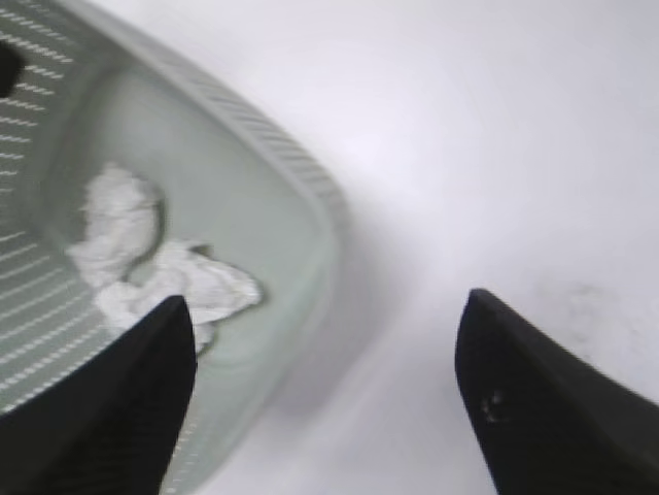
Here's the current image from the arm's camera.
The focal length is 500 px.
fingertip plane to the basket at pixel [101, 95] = 22.9cm.
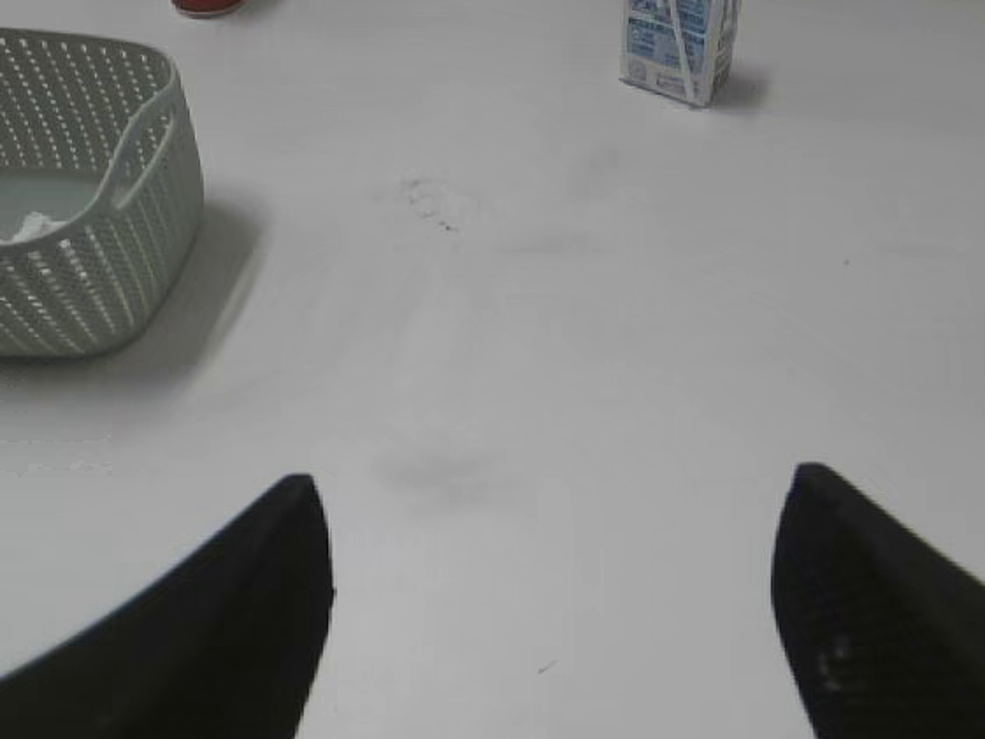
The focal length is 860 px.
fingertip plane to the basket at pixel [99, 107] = 37.8cm.
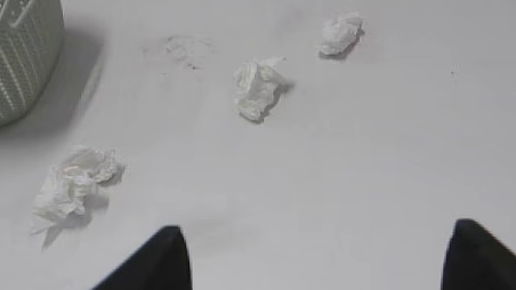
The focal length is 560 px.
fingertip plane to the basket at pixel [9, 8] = 27.1cm.
